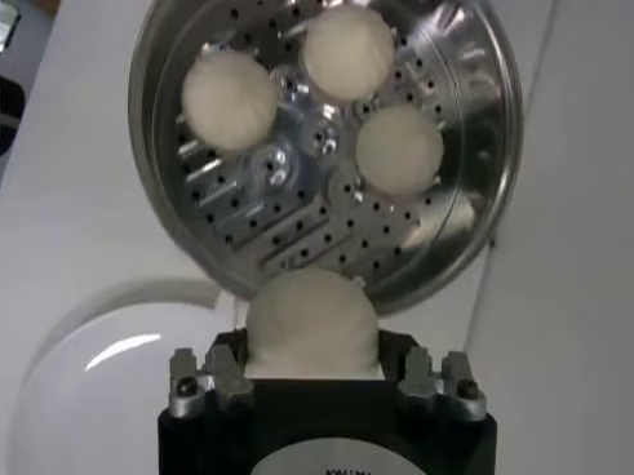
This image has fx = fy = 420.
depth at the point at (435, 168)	36.9 cm
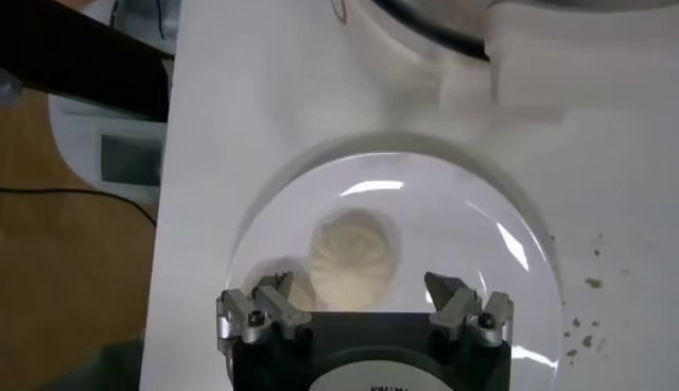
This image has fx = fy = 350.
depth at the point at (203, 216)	36.1 cm
